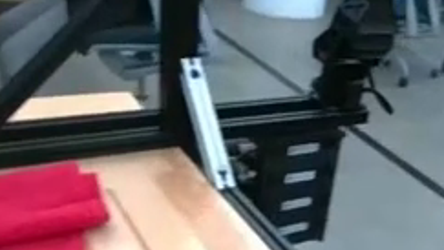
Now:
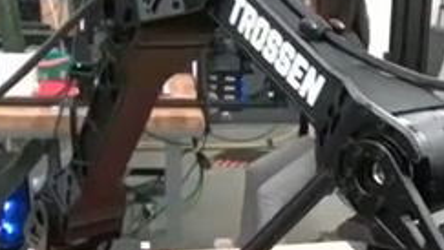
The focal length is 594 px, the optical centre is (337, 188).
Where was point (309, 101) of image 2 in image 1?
moved
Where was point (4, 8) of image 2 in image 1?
out of view
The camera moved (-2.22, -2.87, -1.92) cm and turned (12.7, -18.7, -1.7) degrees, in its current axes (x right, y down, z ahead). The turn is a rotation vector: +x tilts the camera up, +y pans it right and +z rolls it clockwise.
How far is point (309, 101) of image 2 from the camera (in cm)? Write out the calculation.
In image 1: it moved, so can't triangulate
Depth ≈ 33.5 cm
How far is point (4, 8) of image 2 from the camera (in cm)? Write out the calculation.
In image 1: out of view, so can't triangulate
Depth ≈ 192.9 cm
